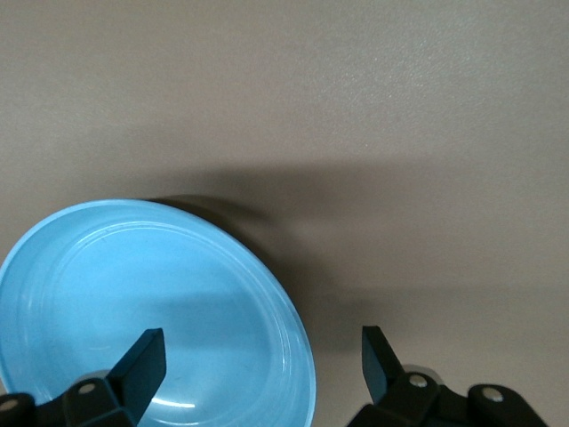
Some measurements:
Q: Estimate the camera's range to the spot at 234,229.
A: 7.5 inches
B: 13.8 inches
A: A: 7.5 inches
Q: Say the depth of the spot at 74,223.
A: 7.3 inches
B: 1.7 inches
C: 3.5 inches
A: A: 7.3 inches
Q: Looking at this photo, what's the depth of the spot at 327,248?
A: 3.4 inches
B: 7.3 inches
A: B: 7.3 inches
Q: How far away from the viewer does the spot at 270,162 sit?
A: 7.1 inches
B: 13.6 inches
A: A: 7.1 inches
